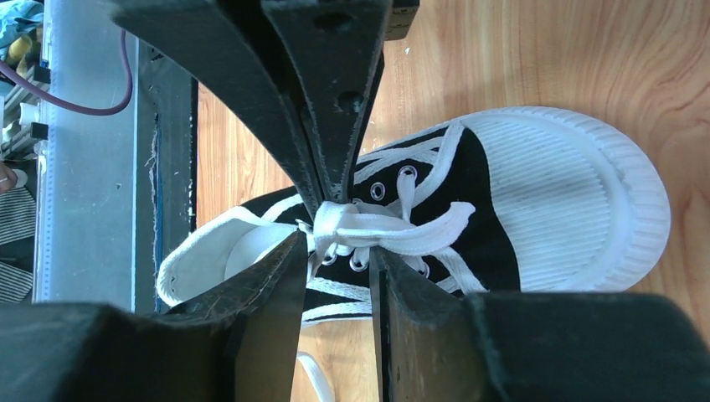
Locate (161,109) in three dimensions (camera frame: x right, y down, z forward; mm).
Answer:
(-216, -102, 405)

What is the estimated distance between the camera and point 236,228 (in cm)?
19.6

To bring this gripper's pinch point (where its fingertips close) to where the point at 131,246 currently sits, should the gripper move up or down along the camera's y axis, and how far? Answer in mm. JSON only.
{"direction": "down", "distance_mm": 40}

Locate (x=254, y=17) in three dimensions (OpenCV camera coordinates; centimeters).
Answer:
(-2.0, -3.7, 7.2)

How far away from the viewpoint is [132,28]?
0.218ft

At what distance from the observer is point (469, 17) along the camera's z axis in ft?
0.644

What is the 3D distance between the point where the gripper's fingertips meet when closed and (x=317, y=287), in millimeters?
31

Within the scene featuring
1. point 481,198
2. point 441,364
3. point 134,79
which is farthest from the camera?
point 134,79

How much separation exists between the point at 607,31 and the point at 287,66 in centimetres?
15.2

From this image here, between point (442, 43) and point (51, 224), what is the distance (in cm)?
74.0

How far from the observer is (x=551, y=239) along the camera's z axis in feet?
0.436

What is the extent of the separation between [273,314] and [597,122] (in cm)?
13.3

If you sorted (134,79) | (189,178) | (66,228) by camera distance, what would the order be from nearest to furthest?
(189,178) → (134,79) → (66,228)

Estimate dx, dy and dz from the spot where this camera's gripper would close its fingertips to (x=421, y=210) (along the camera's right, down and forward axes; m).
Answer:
(0.037, -0.013, 0.009)

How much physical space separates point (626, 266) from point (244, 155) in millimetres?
273

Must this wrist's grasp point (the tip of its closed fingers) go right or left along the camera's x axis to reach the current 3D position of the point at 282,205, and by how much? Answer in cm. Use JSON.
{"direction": "left", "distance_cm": 2.9}

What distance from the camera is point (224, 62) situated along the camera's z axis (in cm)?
7.9

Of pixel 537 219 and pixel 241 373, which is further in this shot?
pixel 537 219

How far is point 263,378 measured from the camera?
0.083m

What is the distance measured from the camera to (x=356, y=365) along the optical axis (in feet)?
0.750

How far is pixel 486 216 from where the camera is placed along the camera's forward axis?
0.148 m

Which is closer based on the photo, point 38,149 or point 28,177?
point 38,149

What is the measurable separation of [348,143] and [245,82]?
37 millimetres

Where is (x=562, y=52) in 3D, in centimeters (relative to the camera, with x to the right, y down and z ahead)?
(9.9, -6.9, 16.8)

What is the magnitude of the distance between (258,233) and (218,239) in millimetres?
27

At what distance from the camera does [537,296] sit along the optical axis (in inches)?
1.35

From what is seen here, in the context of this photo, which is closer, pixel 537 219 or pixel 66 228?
pixel 537 219
